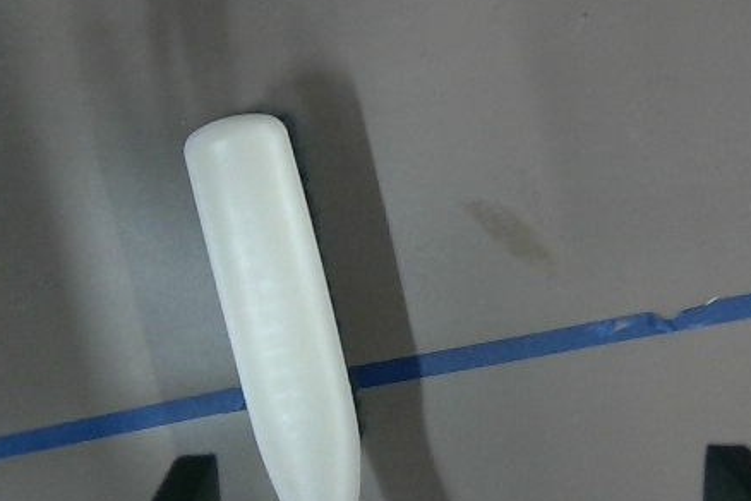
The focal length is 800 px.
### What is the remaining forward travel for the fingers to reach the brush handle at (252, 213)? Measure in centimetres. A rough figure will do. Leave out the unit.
13

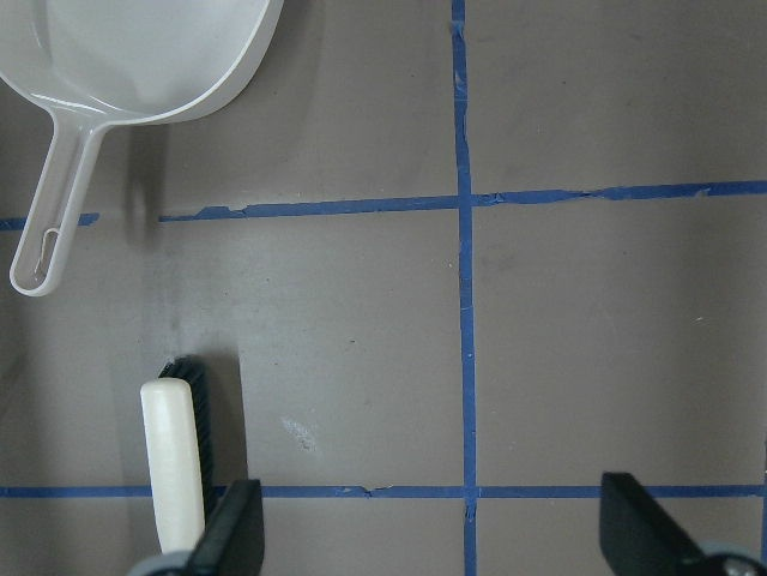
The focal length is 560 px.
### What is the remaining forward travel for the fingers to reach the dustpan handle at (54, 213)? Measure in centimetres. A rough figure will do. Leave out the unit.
24

